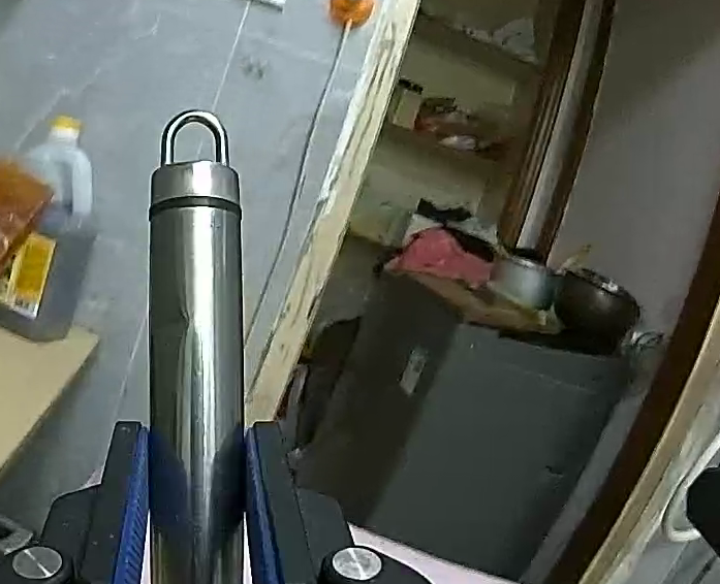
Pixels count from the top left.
Straight-line distance, the spot at (x=484, y=544) to the peeler located at (x=194, y=390): 141.9 cm.
The camera is separated from the peeler located at (x=194, y=390) by 11.2 cm.
Seen from the camera, the spot at (x=413, y=132) lies at a depth of 206.9 cm.
The spot at (x=73, y=356) is at a depth of 65.7 cm.
